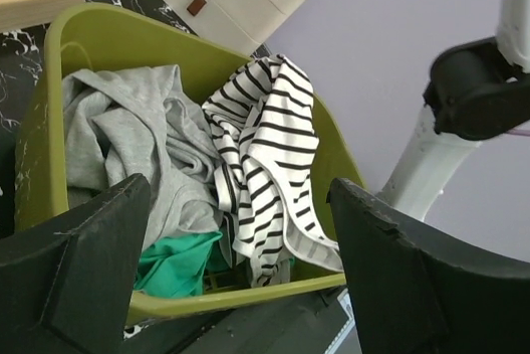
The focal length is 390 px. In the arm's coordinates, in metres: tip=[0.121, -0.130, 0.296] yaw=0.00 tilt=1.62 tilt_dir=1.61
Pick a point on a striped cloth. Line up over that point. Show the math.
Striped cloth: pixel (260, 115)
Where the gripper would land: (16, 351)
Error right in the picture ≈ 0.116 m
Error up in the picture ≈ 0.213 m
Picture right, in the arm's axes = (cos(yaw), sin(yaw)) = (cos(0.00), sin(0.00)) = (1.000, 0.000)
Picture up, in the arm's axes = (-sin(yaw), cos(yaw)) = (0.000, 1.000)
Move = error right × picture right + error up × picture up = 0.116 × (1.000, 0.000) + 0.213 × (0.000, 1.000) = (0.116, 0.213) m
Target = tip + move = (0.121, -0.130) + (0.116, 0.213) = (0.237, 0.083) m
Distance to move = √(0.116² + 0.213²) = 0.243 m
Lined up to begin with (within 0.02 m)? 0.243 ≥ 0.02, so no
